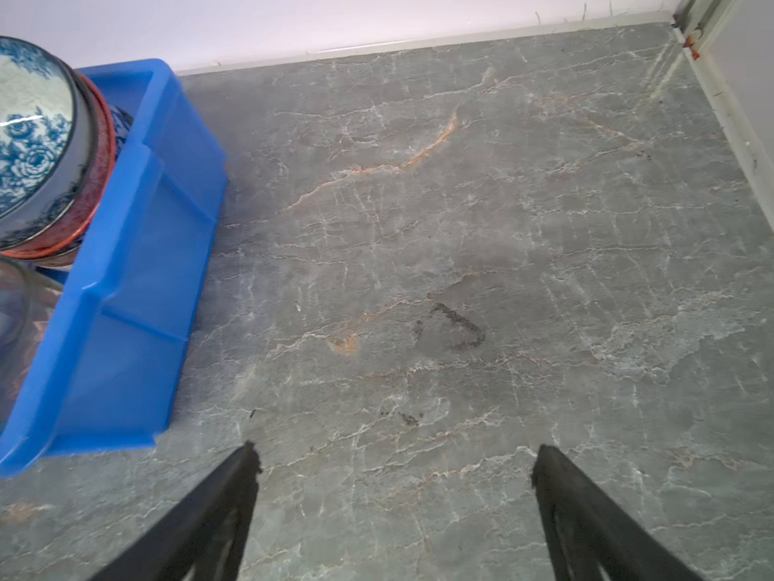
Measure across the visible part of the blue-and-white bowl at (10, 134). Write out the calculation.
True size ≈ 11.7 cm
Opposite edges: (10, 38), (10, 247)
Size in the image = 247 - 38 = 209 px
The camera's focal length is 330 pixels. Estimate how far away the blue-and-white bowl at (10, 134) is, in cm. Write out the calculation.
Depth = focal length × true size / size in the image = 330 × 11.7 / 209 = 18.5 cm
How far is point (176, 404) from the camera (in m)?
0.23
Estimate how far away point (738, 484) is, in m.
0.18
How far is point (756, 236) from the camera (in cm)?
23.4
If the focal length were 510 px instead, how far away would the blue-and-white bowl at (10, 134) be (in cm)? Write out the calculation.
Depth = focal length × true size / size in the image = 510 × 11.7 / 209 = 28.6 cm
